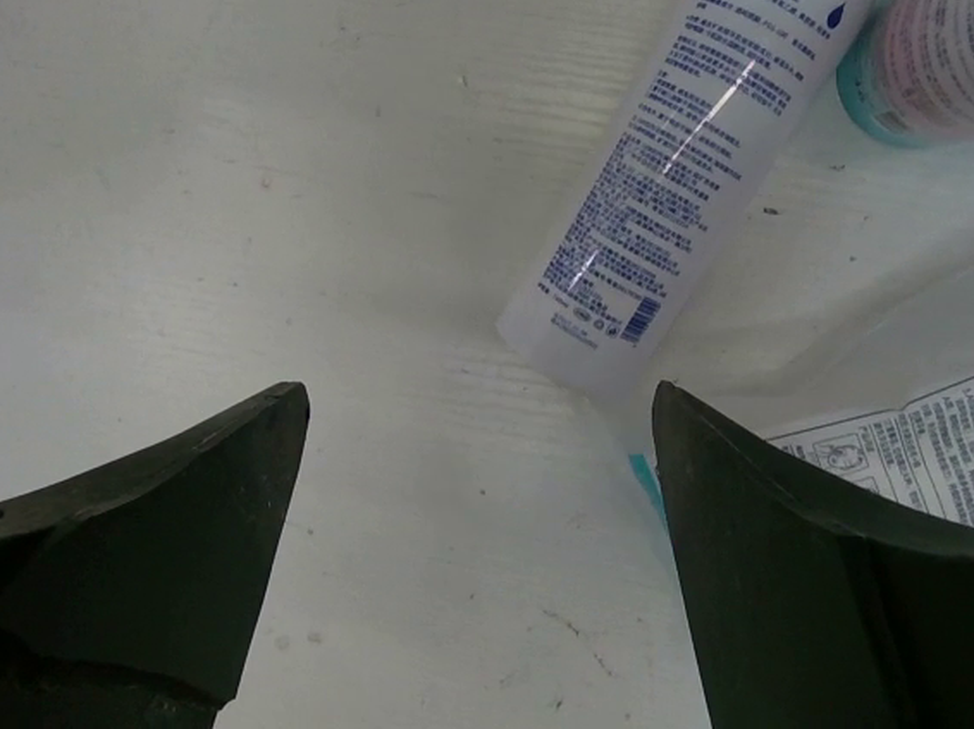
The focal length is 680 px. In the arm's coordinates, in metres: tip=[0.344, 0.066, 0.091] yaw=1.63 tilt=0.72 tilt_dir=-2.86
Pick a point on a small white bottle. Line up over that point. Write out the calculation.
Small white bottle: pixel (971, 24)
Where the gripper would land: (533, 334)
Offset right in the picture ≈ 0.088 m
Offset up in the picture ≈ 0.074 m
Picture right, in the arm's axes = (cos(yaw), sin(yaw)) = (cos(1.63), sin(1.63)) = (-0.059, 0.998)
Picture up, in the arm's axes = (-sin(yaw), cos(yaw)) = (-0.998, -0.059)
Move = offset right × picture right + offset up × picture up = 0.088 × (-0.059, 0.998) + 0.074 × (-0.998, -0.059) = (-0.079, 0.083) m
Goal = tip + move = (0.344, 0.066) + (-0.079, 0.083) = (0.265, 0.149) m
Distance to move = √((-0.079)² + 0.083²) = 0.115 m
Lined up before the move (within 0.02 m)? 0.115 ≥ 0.02, so no
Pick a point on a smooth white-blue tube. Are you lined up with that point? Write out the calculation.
Smooth white-blue tube: pixel (696, 145)
Where the gripper would land: (533, 334)
Offset right in the picture ≈ 0.045 m
Offset up in the picture ≈ 0.057 m
Picture right, in the arm's axes = (cos(yaw), sin(yaw)) = (cos(1.63), sin(1.63)) = (-0.059, 0.998)
Picture up, in the arm's axes = (-sin(yaw), cos(yaw)) = (-0.998, -0.059)
Move = offset right × picture right + offset up × picture up = 0.045 × (-0.059, 0.998) + 0.057 × (-0.998, -0.059) = (-0.060, 0.042) m
Goal = tip + move = (0.344, 0.066) + (-0.060, 0.042) = (0.284, 0.108) m
Distance to move = √((-0.060)² + 0.042²) = 0.073 m
Lined up (within 0.02 m)? 0.073 ≥ 0.02, so no
